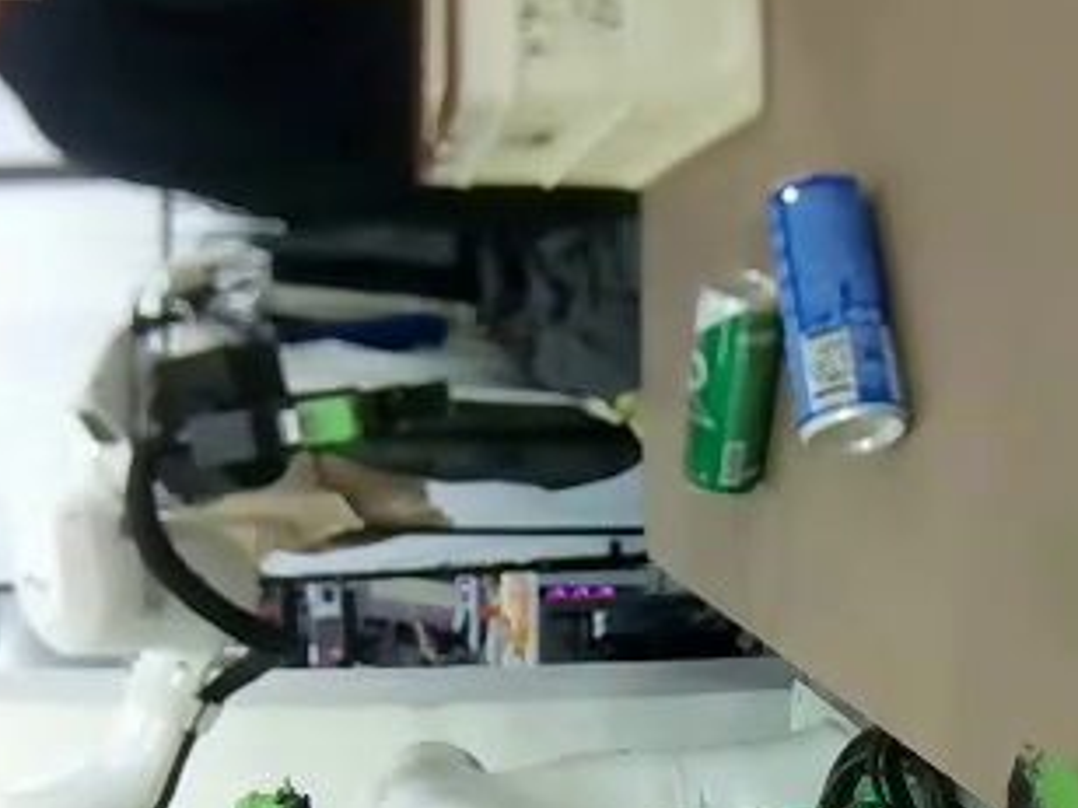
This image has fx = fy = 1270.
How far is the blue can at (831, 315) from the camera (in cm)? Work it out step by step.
Real span ≈ 5.1 cm
Edges: (782, 325), (885, 306)
Apparent span = √((885 - 782)² + (325 - 306)²) = 105 px
Depth = focal length × real span / apparent span = 1270 × 5.1 / 105 = 61.7 cm
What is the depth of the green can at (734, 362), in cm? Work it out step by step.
Real span ≈ 14.0 cm
Edges: (726, 492), (740, 276)
Apparent span = √((740 - 726)² + (492 - 276)²) = 216 px
Depth = focal length × real span / apparent span = 1270 × 14.0 / 216 = 82.3 cm
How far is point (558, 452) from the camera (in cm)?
205.5
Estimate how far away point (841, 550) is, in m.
0.679
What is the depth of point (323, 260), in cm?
205.4
